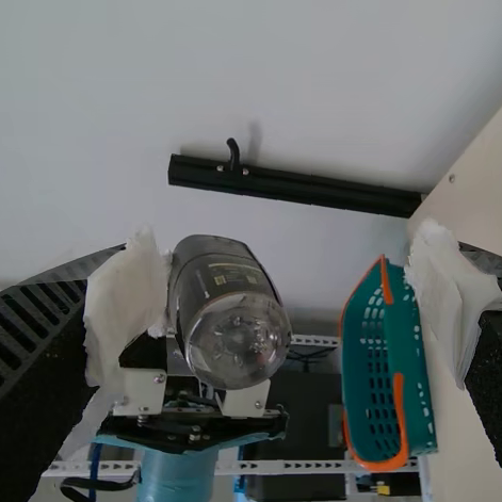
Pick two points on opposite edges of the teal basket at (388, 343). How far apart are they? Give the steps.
True size ≈ 38.5 cm
Edges: (372, 268), (394, 468)
Size in pixels = √((394 - 372)² + (468 - 268)²) = 201 px
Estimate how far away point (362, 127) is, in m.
0.673
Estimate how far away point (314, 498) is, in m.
1.218
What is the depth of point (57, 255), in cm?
106.0
